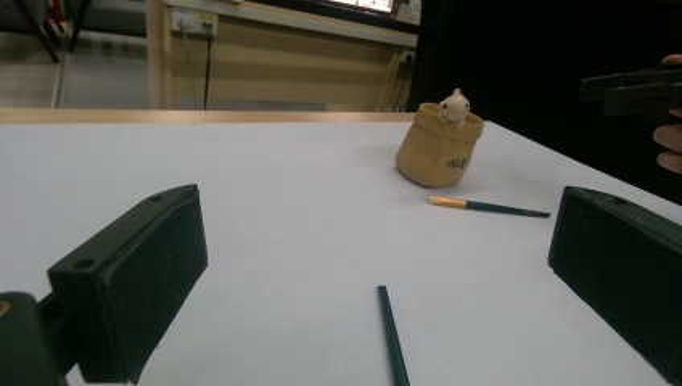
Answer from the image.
Q1. nearer the camera? point (295, 44) or point (493, 164)
A1. point (493, 164)

Q2. Give me the depth of point (308, 23). (Unit: mm) Leave out the unit.
A2. 1529

Q3. Given point (293, 214) and point (378, 309), return the one farther from the camera.
A3. point (293, 214)

Q4. I want to know how far point (536, 365) is from the camera. (Unit: mm) Leave out the unit.
A4. 206

Q5. How far off is point (335, 349) from whoever took this picture (mm)? Leave out the unit.
A5. 187

Q6. how far between point (378, 309) and point (536, 365)
(Unit: mm) Leave out the unit.
A6. 98

